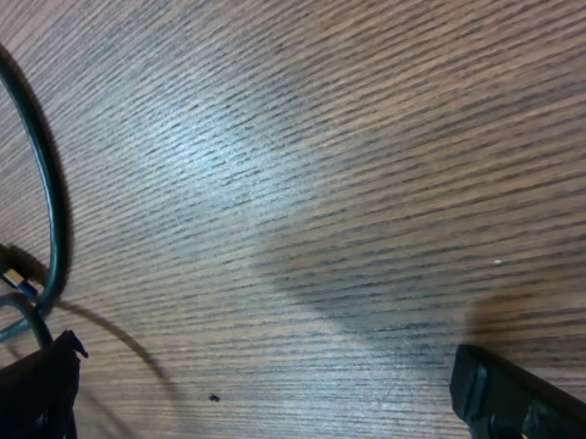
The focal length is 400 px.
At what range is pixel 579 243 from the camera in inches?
3.45

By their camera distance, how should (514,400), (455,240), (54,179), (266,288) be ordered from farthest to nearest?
1. (54,179)
2. (266,288)
3. (455,240)
4. (514,400)

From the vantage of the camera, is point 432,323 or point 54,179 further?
point 54,179

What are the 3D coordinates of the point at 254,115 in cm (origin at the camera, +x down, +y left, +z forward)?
(-2.9, 1.1, 11.0)

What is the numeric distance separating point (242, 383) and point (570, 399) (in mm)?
101

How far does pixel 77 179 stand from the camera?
0.148 metres

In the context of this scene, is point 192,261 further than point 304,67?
Yes

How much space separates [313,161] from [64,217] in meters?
0.113

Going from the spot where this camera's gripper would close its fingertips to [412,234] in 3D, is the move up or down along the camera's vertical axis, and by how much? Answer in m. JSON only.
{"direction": "up", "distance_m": 0.031}

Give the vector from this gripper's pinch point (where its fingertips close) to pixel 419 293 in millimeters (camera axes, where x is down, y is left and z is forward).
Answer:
(-15, -38, 11)

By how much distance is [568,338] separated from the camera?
0.094 metres

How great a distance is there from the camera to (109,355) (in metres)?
0.172

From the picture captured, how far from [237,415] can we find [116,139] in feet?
0.361

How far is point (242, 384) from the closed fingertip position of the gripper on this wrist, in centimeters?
5.5

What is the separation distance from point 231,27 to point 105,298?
0.391ft

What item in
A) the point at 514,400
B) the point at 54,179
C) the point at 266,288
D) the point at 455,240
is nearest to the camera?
the point at 514,400

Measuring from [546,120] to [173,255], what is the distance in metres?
0.114

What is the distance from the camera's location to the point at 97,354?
6.93 inches

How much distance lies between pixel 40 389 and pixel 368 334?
8.2cm

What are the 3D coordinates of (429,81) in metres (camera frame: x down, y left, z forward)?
(-0.031, -0.030, 0.090)

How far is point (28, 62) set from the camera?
14.1 cm

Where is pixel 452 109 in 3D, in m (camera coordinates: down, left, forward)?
(-0.025, -0.035, 0.090)

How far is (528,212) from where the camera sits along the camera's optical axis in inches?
3.53

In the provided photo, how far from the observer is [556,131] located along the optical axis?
3.28 inches

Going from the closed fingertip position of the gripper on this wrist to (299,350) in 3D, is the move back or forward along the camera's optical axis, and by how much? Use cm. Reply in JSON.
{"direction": "forward", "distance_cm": 3.2}

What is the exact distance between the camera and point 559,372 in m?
0.097

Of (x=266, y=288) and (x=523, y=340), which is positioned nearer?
(x=523, y=340)
